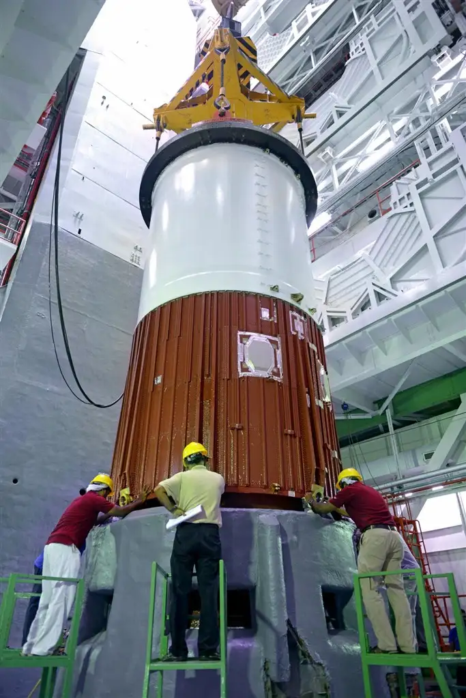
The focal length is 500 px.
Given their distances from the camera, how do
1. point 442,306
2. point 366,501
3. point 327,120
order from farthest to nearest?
point 327,120
point 442,306
point 366,501

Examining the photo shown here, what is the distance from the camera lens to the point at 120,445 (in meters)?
6.71

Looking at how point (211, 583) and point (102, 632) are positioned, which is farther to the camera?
point (102, 632)

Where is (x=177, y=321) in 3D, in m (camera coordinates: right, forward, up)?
(-0.75, 6.80, 0.37)

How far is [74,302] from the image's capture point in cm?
989

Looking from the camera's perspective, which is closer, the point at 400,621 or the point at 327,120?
the point at 400,621

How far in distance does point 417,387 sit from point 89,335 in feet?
30.1

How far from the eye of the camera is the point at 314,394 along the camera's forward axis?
6.70m

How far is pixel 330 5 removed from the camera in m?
18.6

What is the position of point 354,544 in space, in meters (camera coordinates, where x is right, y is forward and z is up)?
(1.42, 5.82, -2.29)

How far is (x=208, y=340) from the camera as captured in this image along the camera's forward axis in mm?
6531

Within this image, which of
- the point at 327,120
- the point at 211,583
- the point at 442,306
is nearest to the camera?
the point at 211,583

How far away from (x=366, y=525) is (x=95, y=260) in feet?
26.2

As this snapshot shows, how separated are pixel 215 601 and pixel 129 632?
1223mm

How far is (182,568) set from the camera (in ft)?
13.6

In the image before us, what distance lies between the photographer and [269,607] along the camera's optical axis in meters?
4.60

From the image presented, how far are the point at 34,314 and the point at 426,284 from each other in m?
8.04

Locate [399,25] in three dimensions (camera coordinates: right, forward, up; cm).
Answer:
(514, 1538, 999)

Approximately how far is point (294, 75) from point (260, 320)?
59.1 ft

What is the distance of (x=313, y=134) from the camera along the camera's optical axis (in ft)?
57.6

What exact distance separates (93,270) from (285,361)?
224 inches

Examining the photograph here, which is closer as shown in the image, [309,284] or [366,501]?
[366,501]

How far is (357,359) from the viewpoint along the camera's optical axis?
41.0 ft
